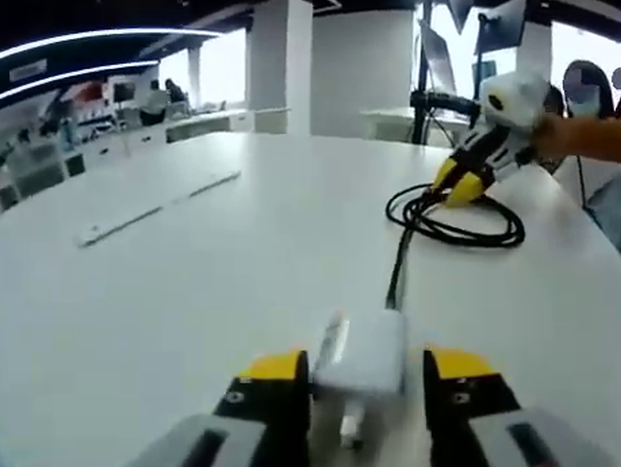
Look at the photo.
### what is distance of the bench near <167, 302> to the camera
19.2 cm.

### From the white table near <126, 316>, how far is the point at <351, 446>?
17.6 cm.

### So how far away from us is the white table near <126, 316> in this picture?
17.6 cm.

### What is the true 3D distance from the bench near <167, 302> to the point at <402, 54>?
515.0 cm.

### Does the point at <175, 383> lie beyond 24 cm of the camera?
Nope.

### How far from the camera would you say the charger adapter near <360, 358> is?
10.3 cm.

